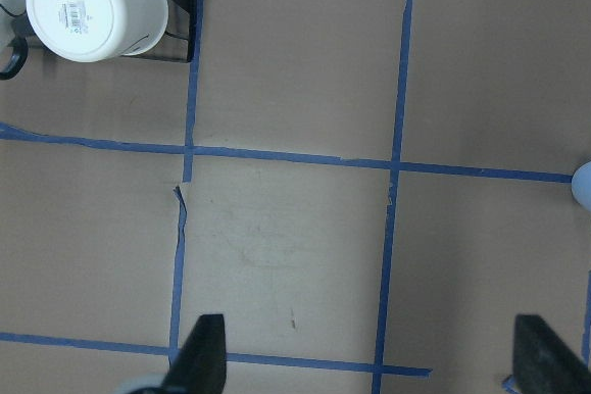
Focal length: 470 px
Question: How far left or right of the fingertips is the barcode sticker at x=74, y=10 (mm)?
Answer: Left by 228 mm.

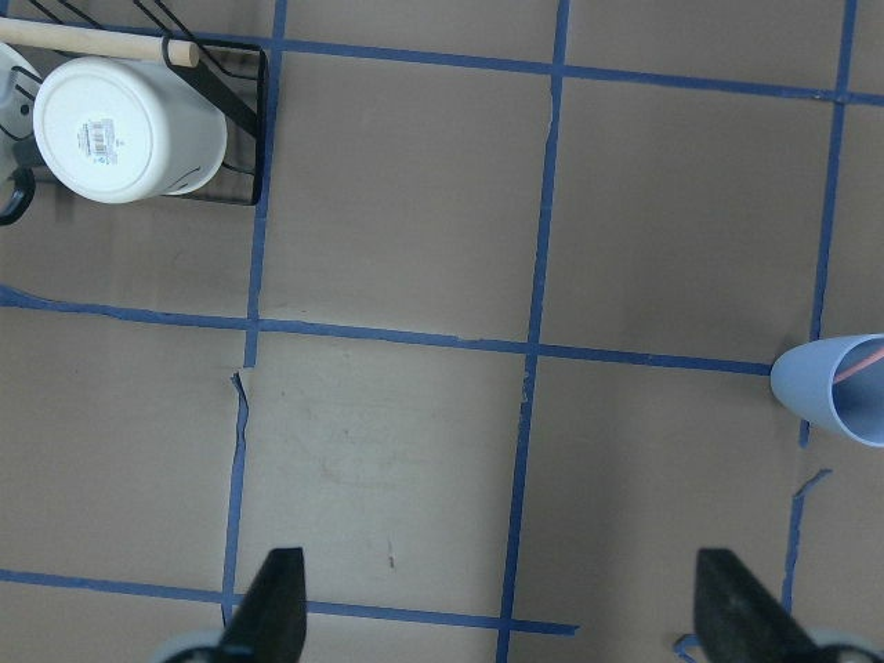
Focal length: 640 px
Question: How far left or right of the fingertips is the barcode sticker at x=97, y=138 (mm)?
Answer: Left by 229 mm.

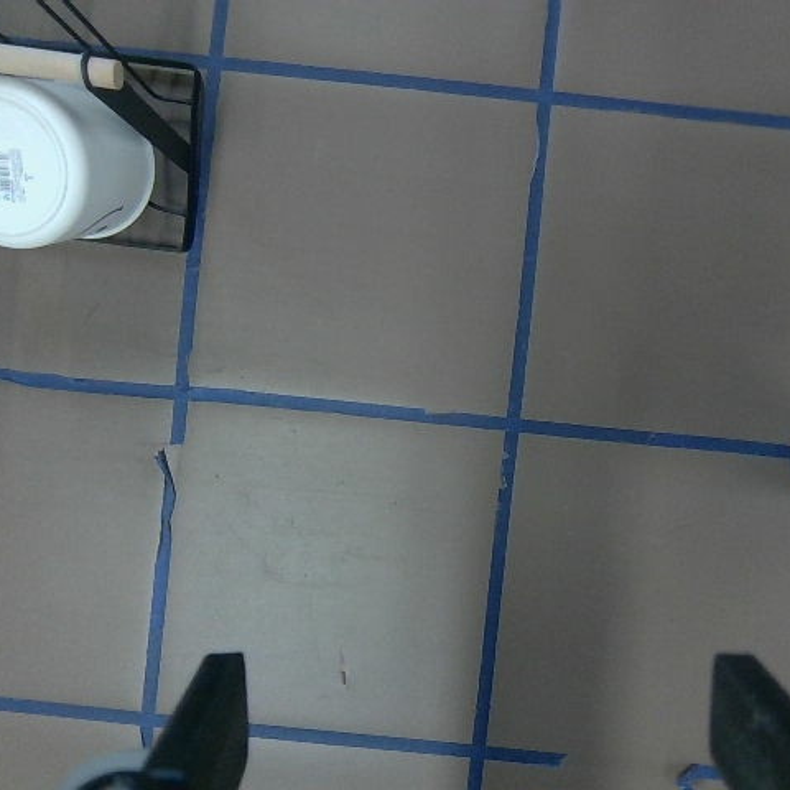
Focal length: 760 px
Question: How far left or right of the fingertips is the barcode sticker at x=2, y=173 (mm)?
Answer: Left by 229 mm.

